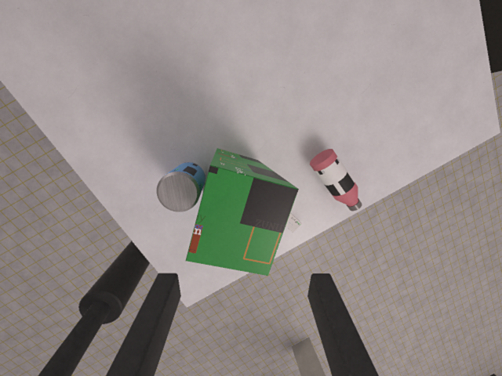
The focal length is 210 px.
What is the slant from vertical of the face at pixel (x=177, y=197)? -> Approx. 90°
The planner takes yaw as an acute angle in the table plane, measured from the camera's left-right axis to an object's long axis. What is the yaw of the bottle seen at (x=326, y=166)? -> Approx. 51°
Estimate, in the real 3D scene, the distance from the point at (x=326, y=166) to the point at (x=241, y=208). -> Approx. 28 cm
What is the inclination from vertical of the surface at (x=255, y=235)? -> Approx. 90°
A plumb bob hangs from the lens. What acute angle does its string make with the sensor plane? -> Approx. 74°
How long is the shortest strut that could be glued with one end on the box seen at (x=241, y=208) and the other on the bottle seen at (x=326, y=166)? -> Approx. 11 cm
